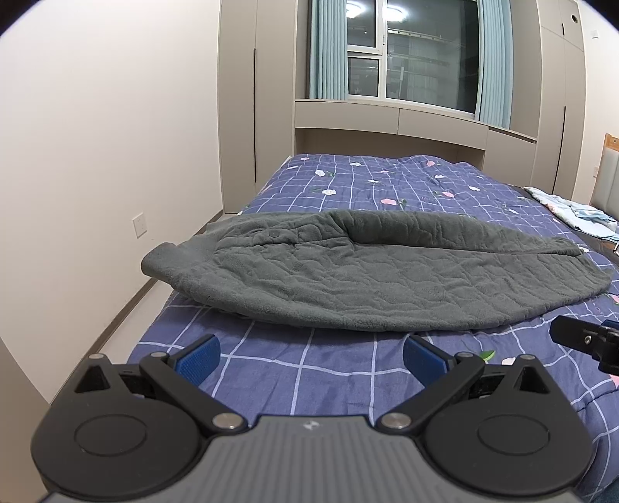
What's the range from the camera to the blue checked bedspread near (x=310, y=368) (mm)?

260 millimeters.

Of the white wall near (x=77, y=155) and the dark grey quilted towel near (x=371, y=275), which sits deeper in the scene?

The white wall.

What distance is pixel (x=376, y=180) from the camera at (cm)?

97.7 centimeters.

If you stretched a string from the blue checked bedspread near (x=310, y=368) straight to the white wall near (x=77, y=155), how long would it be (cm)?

108.2 centimeters.

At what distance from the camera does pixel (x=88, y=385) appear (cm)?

6.9 centimeters.

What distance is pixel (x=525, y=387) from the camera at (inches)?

3.0 inches.

